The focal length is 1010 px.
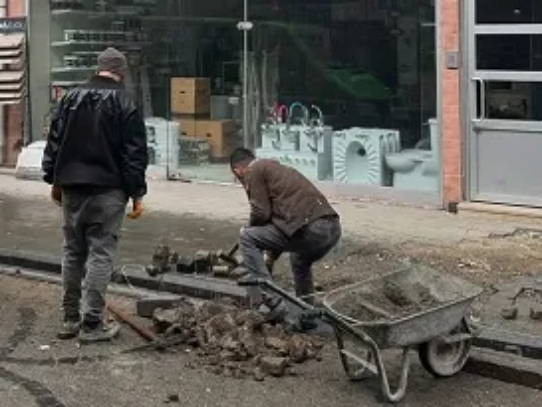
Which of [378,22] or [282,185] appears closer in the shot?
[282,185]

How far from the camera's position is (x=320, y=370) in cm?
592

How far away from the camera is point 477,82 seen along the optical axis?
10638 mm

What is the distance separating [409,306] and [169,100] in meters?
7.75

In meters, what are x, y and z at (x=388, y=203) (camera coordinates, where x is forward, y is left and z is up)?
(11.27, -1.28, 0.00)

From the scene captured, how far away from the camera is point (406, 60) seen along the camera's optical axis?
11.2m

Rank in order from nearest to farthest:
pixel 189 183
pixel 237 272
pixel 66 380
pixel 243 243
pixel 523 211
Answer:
pixel 66 380 → pixel 243 243 → pixel 237 272 → pixel 523 211 → pixel 189 183

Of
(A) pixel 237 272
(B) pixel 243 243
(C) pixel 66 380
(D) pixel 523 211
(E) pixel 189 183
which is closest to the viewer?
(C) pixel 66 380

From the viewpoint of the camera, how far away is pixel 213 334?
617 cm

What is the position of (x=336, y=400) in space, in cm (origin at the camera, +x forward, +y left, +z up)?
(544, -34, -104)

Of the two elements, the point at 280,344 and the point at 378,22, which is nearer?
the point at 280,344

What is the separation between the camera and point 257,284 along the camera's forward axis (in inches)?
260

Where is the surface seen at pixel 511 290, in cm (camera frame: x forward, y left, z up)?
(756, -175, -63)

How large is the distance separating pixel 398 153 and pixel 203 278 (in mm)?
4270

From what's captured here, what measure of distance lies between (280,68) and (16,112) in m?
3.98

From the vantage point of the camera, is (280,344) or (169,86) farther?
(169,86)

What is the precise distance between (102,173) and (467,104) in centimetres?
547

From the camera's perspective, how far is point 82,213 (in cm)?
633

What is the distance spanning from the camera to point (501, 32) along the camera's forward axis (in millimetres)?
10466

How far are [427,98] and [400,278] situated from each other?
5512mm

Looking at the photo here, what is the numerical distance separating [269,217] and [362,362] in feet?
4.53

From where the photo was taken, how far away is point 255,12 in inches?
476

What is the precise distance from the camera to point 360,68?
1157cm
